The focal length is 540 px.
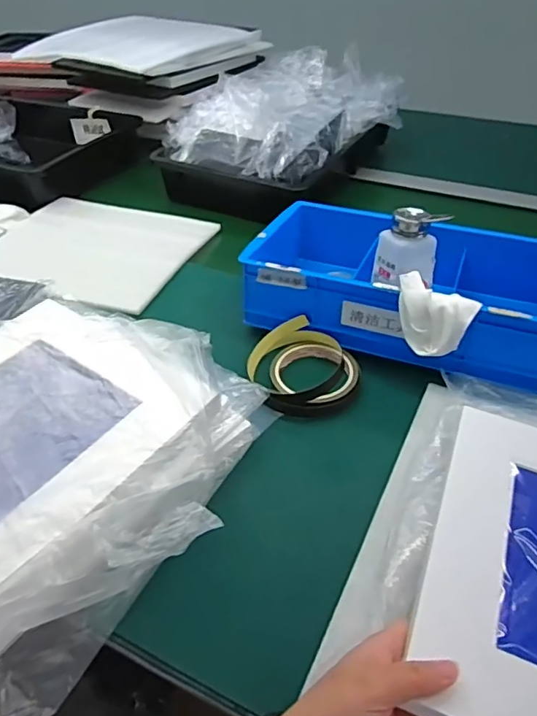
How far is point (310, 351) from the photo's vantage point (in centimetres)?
60.2

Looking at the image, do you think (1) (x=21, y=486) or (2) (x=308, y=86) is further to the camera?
(2) (x=308, y=86)

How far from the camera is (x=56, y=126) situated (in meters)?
1.126

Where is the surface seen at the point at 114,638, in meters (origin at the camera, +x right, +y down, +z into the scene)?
(-0.113, 0.206, 0.392)

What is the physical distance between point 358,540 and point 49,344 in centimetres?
35.0

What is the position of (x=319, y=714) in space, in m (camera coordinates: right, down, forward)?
(0.028, 0.200, 0.297)

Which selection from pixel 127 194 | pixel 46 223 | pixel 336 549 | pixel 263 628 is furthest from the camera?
pixel 127 194

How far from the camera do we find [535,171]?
4.771 feet

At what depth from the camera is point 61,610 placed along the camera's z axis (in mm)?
362

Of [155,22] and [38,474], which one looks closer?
[38,474]

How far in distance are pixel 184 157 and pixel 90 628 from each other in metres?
0.729

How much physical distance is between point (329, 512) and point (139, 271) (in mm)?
450

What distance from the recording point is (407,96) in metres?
2.184

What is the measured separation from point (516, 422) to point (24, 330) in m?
0.481

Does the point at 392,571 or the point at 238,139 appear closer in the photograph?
the point at 392,571

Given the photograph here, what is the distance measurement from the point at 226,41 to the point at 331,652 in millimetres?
1190

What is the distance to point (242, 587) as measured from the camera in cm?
41.4

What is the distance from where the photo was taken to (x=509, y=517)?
39.7cm

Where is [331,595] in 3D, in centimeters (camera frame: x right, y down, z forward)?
(4.7, 17.8, 39.8)

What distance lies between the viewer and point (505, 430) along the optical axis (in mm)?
462

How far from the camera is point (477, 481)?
0.419 metres

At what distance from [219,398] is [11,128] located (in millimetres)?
889

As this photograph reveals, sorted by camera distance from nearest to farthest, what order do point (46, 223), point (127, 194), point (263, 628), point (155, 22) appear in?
point (263, 628), point (46, 223), point (127, 194), point (155, 22)
